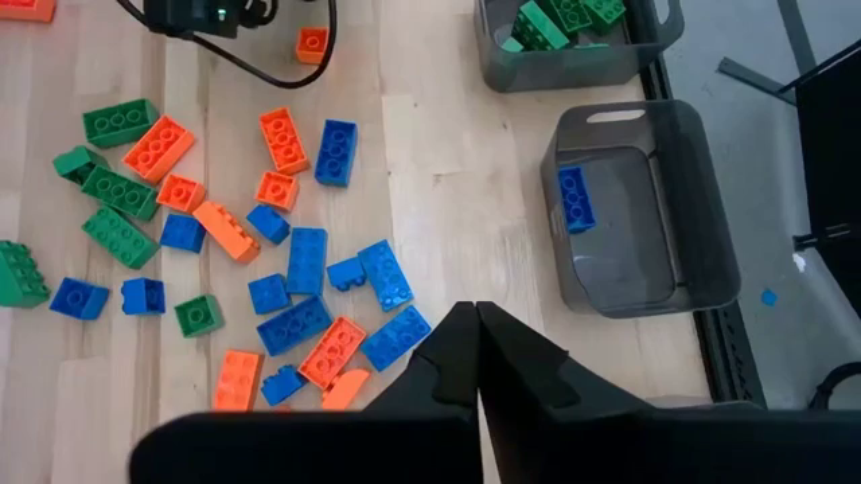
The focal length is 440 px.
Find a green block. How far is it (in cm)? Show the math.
Location: (117, 123)
Opposite edges: (86, 133), (158, 114)
Size in the image = √((158 - 86)² + (133 - 114)²) = 74 px
Physical size ≈ 7.3 cm
Distance from the camera = focal length × physical size / size in the image = 440 × 7.3 / 74 = 43.4 cm
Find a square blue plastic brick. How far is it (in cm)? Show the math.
Location: (332, 168)
Opposite edges: (320, 149), (353, 156)
Size in the image = √((353 - 320)² + (156 - 149)²) = 34 px
Physical size ≈ 3.4 cm
Distance from the camera = focal length × physical size / size in the image = 440 × 3.4 / 34 = 44.0 cm
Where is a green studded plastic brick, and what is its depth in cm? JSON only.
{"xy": [24, 291], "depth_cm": 39.6}
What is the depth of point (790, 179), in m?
1.37
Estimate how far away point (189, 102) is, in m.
0.47
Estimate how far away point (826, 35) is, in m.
1.51
